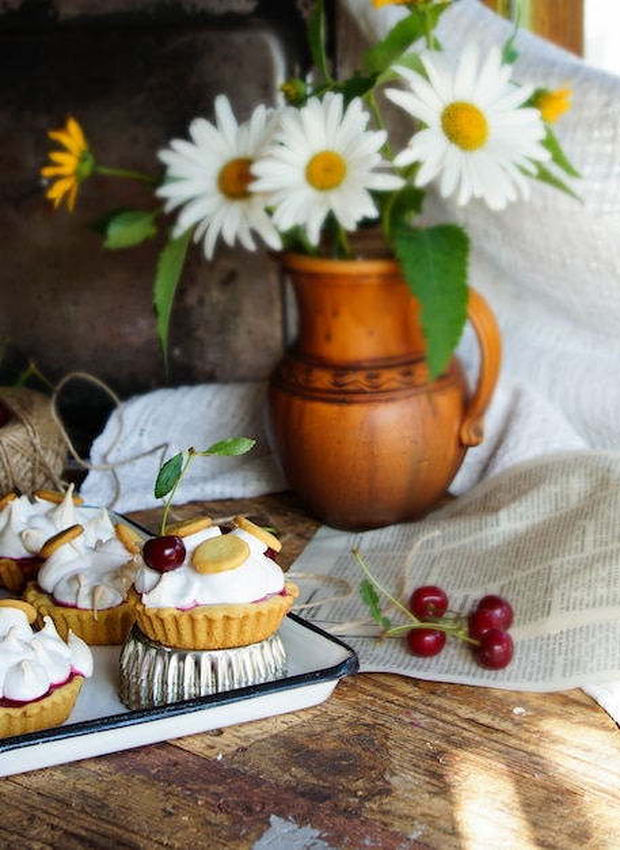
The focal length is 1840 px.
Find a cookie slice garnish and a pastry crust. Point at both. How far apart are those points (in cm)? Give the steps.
Cookie slice garnish: at (220, 554), depth ≈ 84.4 cm
Pastry crust: at (215, 622), depth ≈ 84.3 cm
Gap in the image plane ≈ 3.1 cm
Depth gap = 84.4 - 84.3 = 0.1 cm
Distance = √(gap in the image plane² + depth gap²) = √(3.1² + 0.1²) = 3.1 cm
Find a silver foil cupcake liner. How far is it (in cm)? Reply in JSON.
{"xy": [193, 670], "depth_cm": 85.2}
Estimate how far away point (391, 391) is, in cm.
107.0
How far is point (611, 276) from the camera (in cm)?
116.0
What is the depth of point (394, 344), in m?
1.08
